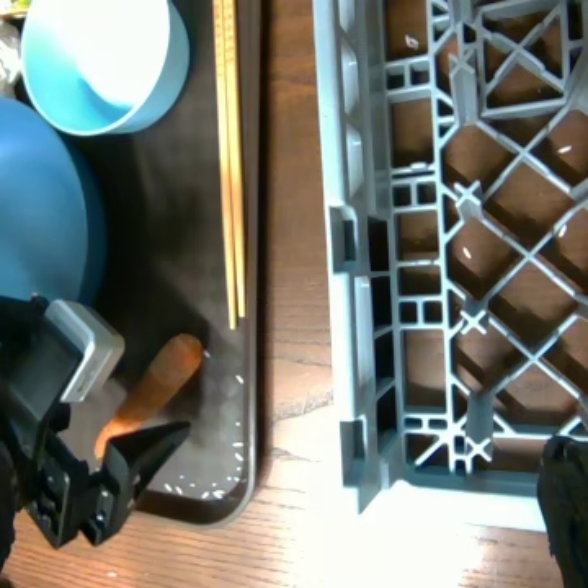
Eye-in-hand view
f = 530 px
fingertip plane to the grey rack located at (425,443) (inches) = 6.9
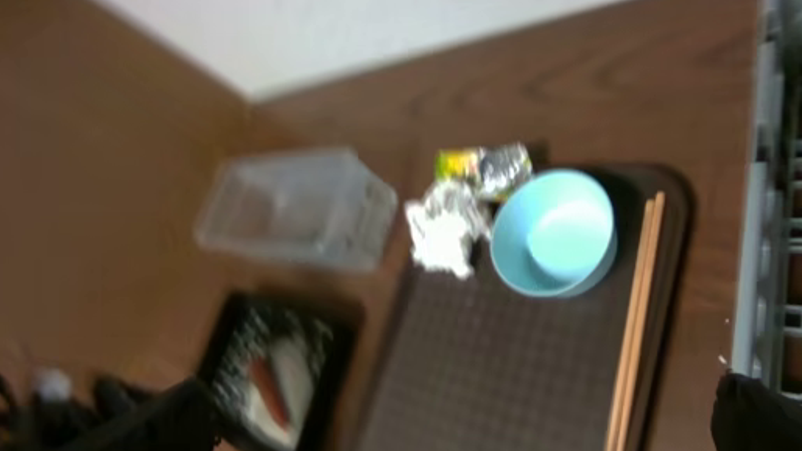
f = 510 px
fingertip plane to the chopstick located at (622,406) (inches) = 9.4
